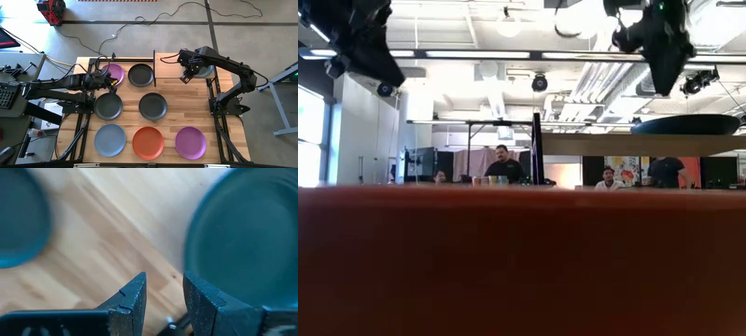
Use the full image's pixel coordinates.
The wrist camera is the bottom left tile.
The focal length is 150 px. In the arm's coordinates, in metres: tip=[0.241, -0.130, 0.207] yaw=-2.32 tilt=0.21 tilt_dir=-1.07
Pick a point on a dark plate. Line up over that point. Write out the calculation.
Dark plate: at (246, 238)
Going straight down, the gripper lands at: (150, 244)
Gap right in the picture ~ 0.113 m
Gap up in the picture ~ 0.024 m
Picture right, in the arm's axes = (cos(yaw), sin(yaw)) = (cos(-2.32), sin(-2.32)) = (-0.681, -0.732)
Picture up, in the arm's axes = (-sin(yaw), cos(yaw)) = (0.732, -0.681)
Move = gap right * picture right + gap up * picture up = 0.113 * (-0.681, -0.732) + 0.024 * (0.732, -0.681) = (-0.059, -0.099) m
Target = tip + move = (0.241, -0.130) + (-0.059, -0.099) = (0.182, -0.229) m
Distance to move = sqrt((-0.059)**2 + (-0.099)**2) = 0.115 m
Lined up to begin with (within 0.02 m)? 0.115 >= 0.02, so no
